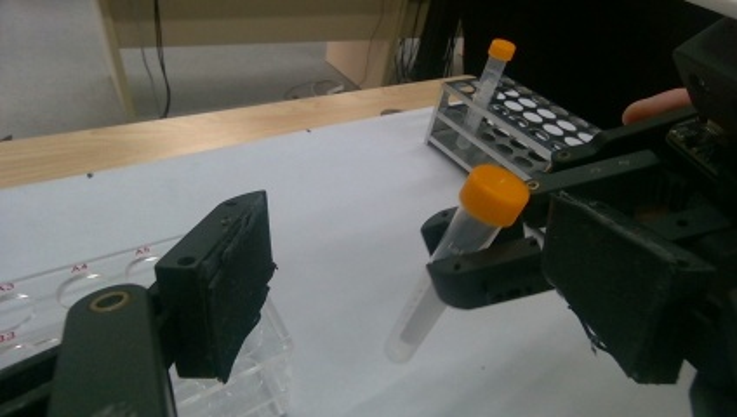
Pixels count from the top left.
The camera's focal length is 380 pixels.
Jaw opening for the orange cap at (494, 193) (centimeters)? No need to be exact. Return JSON. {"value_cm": 2}
